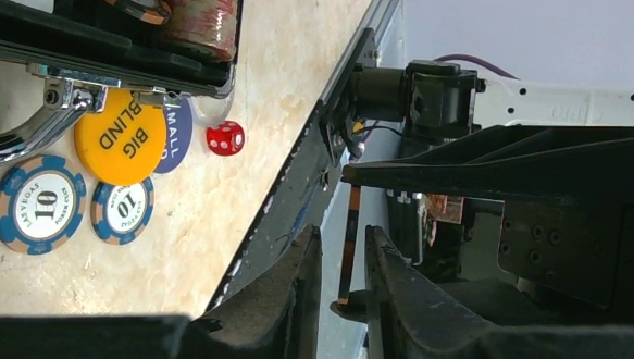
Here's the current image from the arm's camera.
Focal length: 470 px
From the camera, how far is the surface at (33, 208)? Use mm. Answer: 186
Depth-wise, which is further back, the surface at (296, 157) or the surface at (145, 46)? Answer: surface at (296, 157)
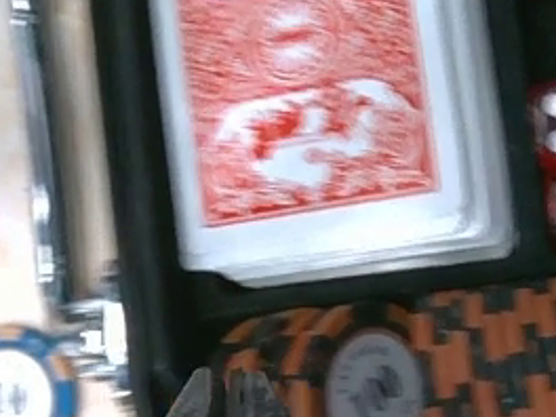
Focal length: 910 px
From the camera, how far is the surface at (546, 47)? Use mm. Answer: 209
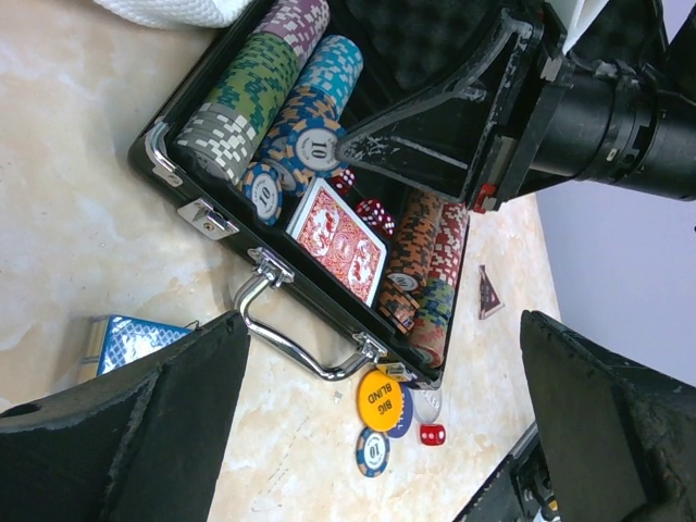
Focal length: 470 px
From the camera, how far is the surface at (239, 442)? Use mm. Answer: 287
